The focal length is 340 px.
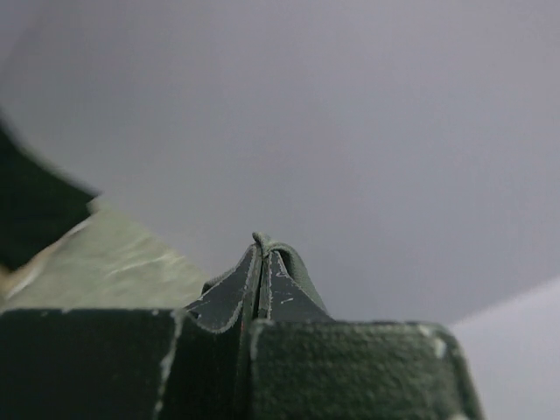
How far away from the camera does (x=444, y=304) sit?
92.8 cm

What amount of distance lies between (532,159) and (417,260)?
1.055 feet

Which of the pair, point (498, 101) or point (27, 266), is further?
point (498, 101)

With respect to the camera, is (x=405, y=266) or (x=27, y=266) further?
(x=405, y=266)

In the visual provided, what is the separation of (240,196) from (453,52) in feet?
1.577

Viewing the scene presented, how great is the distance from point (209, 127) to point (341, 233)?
1.242ft

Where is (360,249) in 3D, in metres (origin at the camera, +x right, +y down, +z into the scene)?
(0.199, 0.091, 0.829)

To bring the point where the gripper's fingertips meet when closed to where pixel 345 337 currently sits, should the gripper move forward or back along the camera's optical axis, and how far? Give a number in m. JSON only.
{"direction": "back", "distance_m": 0.117}

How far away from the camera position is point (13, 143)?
22.63 inches

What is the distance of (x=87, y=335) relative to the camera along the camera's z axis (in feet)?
0.106

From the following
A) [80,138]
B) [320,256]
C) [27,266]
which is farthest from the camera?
[320,256]

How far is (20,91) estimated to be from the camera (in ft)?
2.106

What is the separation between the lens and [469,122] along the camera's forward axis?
0.631m

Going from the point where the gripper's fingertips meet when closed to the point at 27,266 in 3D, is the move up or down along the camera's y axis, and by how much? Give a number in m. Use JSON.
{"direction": "down", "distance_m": 0.063}

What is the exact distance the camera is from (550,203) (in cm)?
72.5

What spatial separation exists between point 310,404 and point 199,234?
822mm

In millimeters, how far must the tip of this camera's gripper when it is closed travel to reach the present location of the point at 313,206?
619

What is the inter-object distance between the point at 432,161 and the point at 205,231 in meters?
0.523

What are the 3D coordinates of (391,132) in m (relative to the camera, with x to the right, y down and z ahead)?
(0.215, -0.152, 0.651)

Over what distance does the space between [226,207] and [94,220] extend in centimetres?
27.9

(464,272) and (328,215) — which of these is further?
(464,272)

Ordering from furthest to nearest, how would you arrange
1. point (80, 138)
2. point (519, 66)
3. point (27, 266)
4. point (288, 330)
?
point (80, 138) → point (519, 66) → point (27, 266) → point (288, 330)

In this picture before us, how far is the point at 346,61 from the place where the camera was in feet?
1.908

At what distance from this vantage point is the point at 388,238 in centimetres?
80.2

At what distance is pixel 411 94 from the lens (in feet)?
1.992

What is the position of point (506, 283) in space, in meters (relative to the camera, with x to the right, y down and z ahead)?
(0.582, 0.181, 0.867)

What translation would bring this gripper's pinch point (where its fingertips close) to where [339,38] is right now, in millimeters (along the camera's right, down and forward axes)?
(106, -304, 413)
